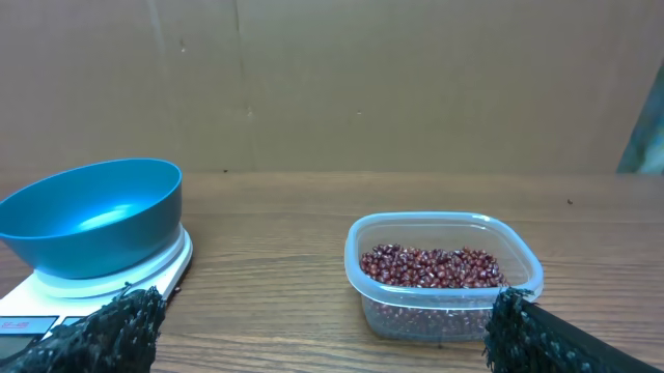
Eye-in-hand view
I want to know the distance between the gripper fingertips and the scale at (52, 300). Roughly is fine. about 35 centimetres
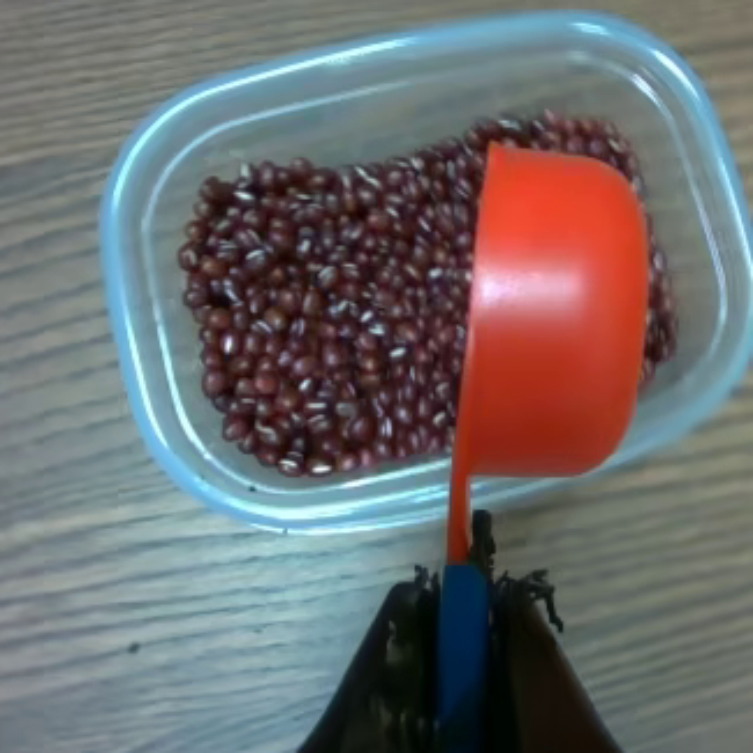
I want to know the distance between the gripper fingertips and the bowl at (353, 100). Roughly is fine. about 15 centimetres
